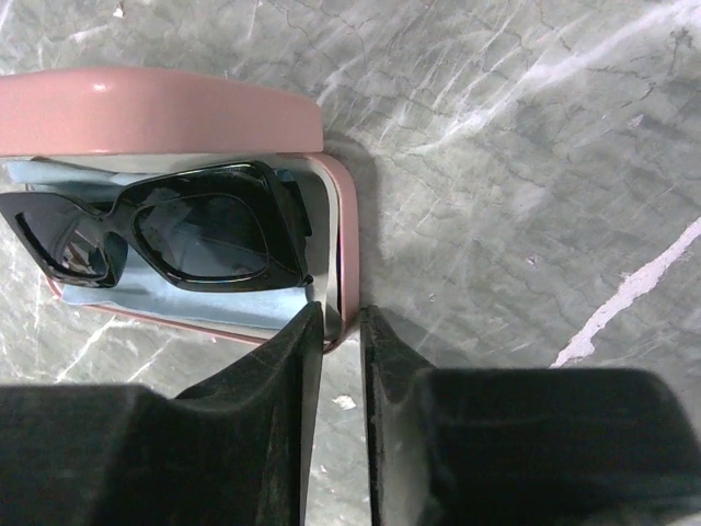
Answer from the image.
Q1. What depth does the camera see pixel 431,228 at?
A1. 13.7 centimeters.

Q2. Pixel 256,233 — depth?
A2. The depth is 13.5 centimeters.

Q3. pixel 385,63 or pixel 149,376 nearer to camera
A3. Pixel 385,63 sits closer.

